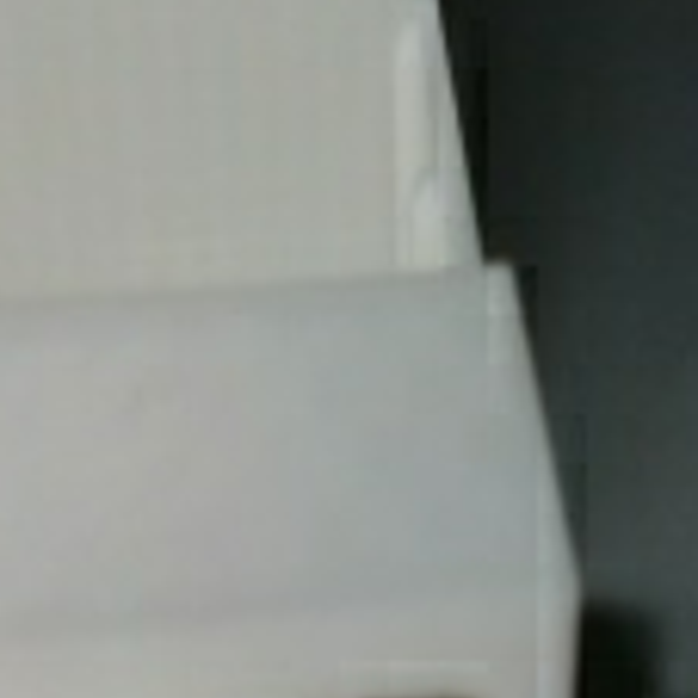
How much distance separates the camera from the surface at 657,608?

0.195 m

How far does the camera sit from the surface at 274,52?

0.144 m

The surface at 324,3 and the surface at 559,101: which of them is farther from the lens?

the surface at 559,101

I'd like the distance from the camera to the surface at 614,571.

0.195 m

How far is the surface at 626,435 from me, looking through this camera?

0.189 m

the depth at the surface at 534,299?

0.188 m

